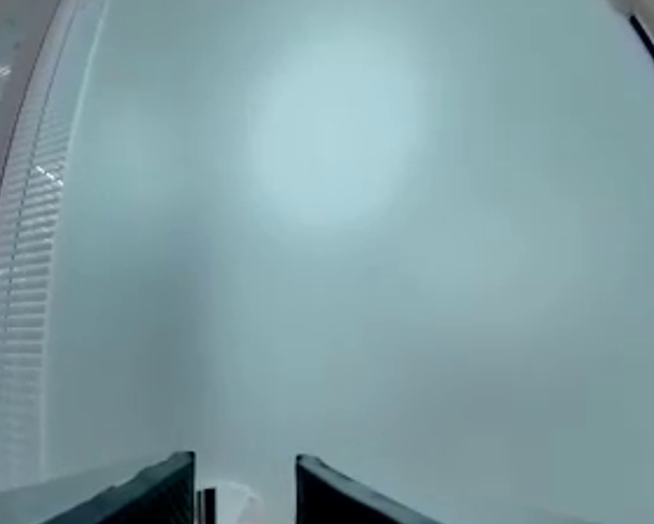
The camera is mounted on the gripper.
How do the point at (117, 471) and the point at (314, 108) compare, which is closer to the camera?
The point at (117, 471)
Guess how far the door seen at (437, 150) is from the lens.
0.508 m
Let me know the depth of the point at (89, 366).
0.415 m
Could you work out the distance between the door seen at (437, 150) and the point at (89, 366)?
0.592 m
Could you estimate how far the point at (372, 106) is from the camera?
0.533 m
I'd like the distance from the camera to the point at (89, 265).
0.451 m
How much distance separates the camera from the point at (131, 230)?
0.463 m
